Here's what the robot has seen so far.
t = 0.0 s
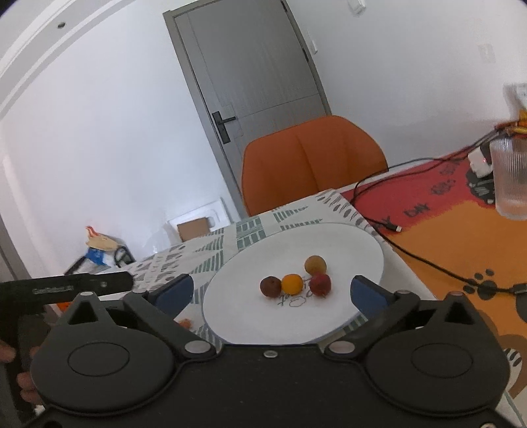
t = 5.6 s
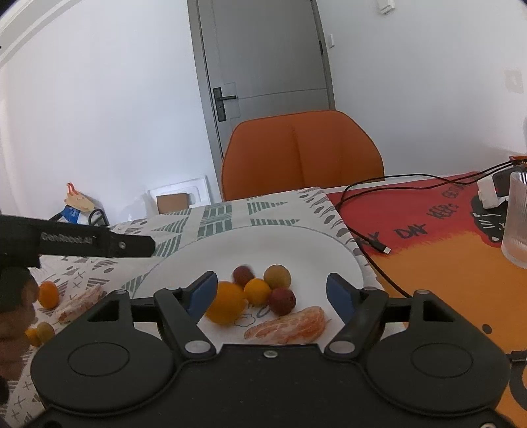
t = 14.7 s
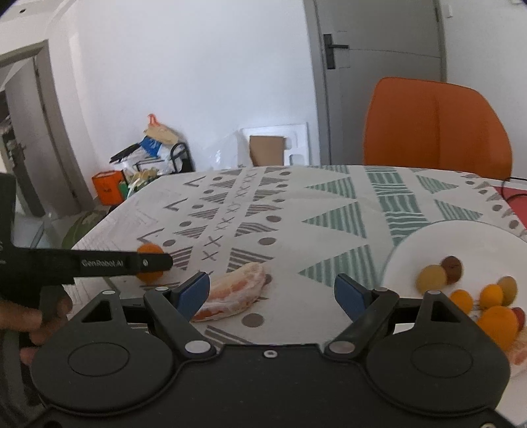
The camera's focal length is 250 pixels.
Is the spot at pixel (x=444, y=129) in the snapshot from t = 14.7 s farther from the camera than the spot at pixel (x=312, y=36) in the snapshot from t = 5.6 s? No.
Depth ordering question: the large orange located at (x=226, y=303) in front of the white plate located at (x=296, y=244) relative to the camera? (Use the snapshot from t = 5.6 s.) Yes.
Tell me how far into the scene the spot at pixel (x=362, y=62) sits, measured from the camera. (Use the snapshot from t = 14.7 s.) 1.222 m.
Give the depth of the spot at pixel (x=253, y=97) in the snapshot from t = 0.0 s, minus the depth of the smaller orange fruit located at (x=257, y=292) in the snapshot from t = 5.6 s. 1.372 m.
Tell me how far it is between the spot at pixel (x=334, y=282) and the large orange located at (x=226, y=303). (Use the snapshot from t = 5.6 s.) 0.103 m.
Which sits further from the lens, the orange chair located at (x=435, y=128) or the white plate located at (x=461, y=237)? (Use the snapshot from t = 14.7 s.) The orange chair.
